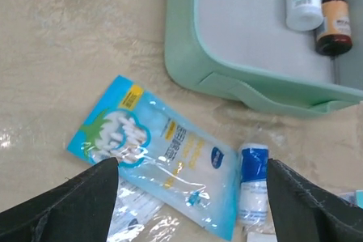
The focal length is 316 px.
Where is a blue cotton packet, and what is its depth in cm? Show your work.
Pixel: (157, 152)
Edge pixels: (91, 111), (237, 194)
Size in the image = sqrt((237 - 91)^2 + (194 - 111)^2) = 168 px
Physical size: about 16.8 cm
Distance from the camera = focal length * physical size / size in the image = 316 * 16.8 / 168 = 31.6 cm
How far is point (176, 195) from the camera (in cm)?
29.7
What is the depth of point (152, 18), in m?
0.348
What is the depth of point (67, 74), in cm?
29.8
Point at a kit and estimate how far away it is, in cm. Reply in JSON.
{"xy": [188, 38], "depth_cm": 27.8}
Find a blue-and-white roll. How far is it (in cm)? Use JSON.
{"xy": [252, 182], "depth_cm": 32.4}
